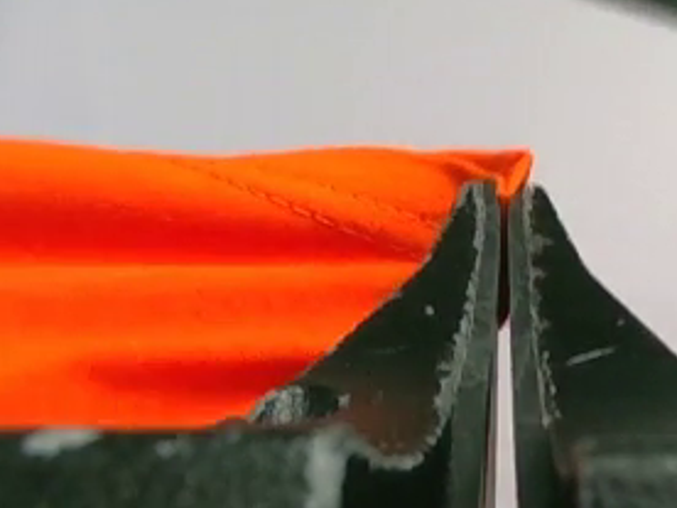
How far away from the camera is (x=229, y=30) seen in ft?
3.00

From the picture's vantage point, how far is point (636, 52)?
713 mm

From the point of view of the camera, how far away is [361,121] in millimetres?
825

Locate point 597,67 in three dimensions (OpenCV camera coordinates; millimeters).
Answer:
(203, -148, 725)

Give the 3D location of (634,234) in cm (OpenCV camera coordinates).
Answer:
(21.7, -1.5, 67.8)

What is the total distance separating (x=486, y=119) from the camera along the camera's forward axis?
0.76 metres

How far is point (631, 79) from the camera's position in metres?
0.71

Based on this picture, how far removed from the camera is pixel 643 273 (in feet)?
2.19

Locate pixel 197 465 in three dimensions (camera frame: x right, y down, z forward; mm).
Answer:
(-6, 9, 42)

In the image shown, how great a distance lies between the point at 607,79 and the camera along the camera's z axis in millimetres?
719

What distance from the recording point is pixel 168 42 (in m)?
0.94

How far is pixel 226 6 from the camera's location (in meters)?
0.92
